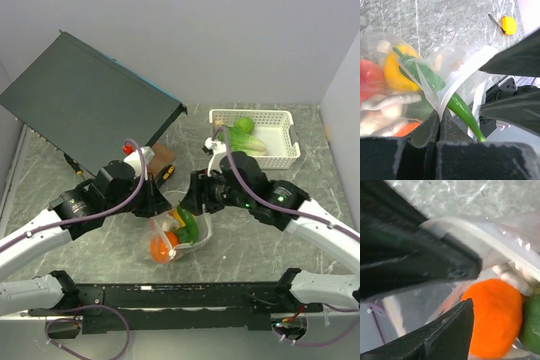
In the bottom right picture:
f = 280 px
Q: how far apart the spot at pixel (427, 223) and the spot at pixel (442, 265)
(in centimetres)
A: 2.5 cm.
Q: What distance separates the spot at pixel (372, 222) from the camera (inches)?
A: 5.8 in.
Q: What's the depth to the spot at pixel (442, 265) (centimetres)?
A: 17.1 cm.
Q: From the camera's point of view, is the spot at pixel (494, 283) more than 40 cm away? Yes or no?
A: No.
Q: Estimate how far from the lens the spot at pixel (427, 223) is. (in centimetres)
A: 16.3 cm.
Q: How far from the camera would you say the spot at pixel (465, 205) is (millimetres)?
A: 463 mm.
